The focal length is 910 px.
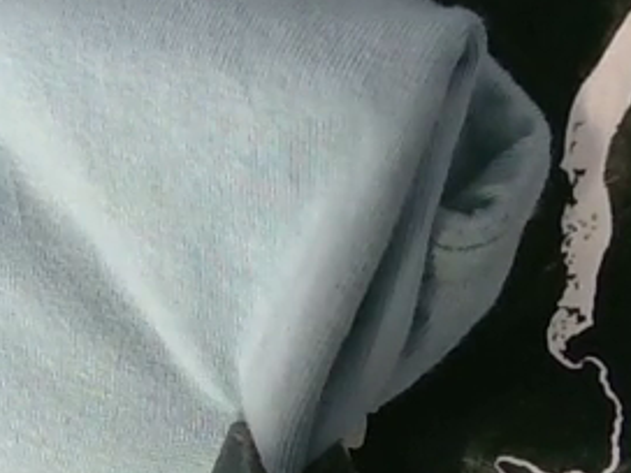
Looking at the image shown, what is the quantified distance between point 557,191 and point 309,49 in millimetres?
35

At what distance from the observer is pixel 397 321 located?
0.12 metres

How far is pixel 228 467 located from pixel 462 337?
37 millimetres

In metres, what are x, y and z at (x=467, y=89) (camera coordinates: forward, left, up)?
(0.106, -0.017, 0.017)

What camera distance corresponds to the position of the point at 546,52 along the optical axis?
108 mm

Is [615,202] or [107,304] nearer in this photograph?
[615,202]

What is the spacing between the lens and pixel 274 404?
0.391 feet

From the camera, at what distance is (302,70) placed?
111 mm

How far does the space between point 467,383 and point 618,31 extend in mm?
53

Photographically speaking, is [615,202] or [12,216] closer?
[615,202]

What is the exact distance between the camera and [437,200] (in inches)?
4.39

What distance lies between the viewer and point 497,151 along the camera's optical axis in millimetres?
111

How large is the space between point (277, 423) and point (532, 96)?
0.05 meters

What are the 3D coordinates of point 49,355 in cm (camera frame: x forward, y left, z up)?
(14.8, 4.4, -2.0)

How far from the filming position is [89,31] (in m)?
0.12

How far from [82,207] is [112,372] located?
2.7 centimetres

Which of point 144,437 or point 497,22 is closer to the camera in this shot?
point 497,22

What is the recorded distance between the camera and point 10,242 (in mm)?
145

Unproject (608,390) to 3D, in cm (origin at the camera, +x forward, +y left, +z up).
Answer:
(11.8, -3.8, -2.0)

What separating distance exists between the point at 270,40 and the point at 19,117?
0.146ft

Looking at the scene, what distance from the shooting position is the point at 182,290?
0.432 feet
